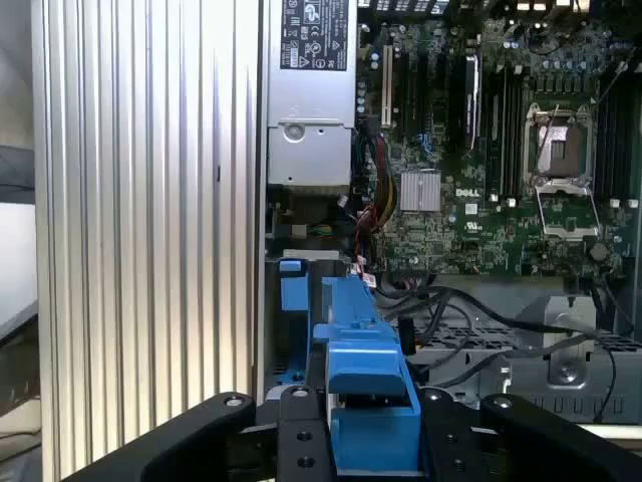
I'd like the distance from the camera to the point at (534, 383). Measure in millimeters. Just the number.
375
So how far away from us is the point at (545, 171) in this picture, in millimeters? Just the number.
442
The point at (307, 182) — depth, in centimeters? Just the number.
30.2
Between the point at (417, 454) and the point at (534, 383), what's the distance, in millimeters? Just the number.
343
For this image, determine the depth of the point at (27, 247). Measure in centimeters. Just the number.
56.6
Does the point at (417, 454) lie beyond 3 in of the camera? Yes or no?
Yes.
